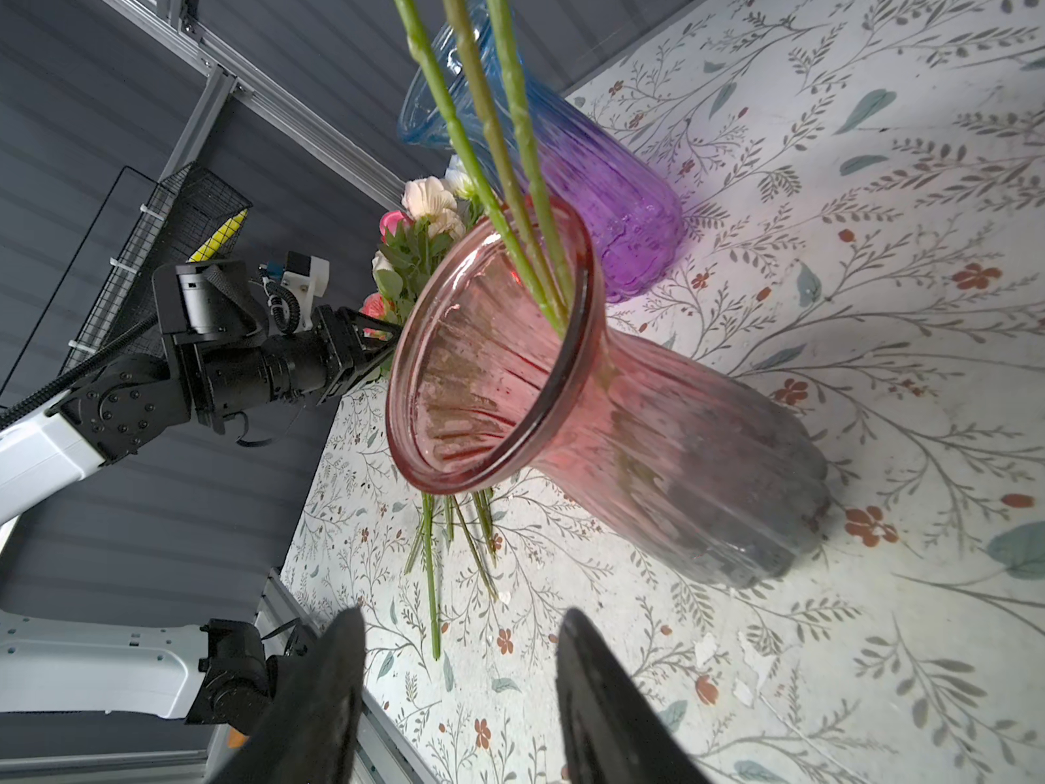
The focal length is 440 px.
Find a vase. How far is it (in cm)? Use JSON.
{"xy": [686, 461], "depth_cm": 17.2}
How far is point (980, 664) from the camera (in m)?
0.18
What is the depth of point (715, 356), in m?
0.30
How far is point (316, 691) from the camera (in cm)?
6.9
